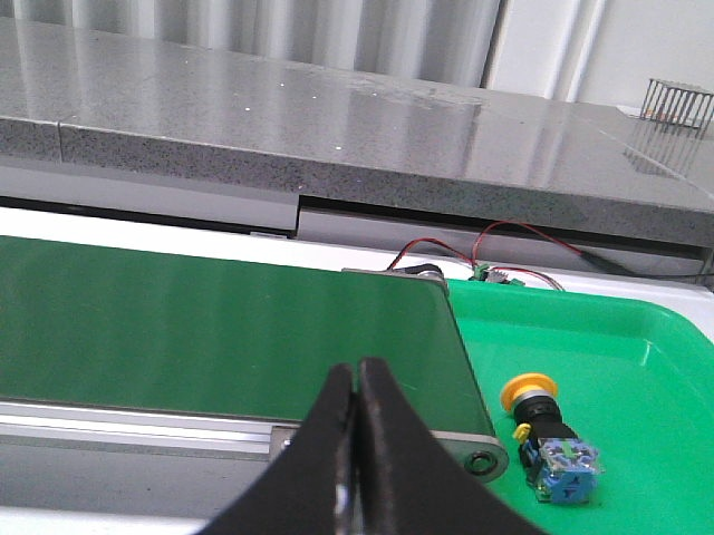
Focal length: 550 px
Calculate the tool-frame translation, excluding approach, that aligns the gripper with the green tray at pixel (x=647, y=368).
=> Right by 23.7 centimeters, then down by 17.7 centimeters.
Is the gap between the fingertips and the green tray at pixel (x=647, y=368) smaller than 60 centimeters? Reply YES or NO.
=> YES.
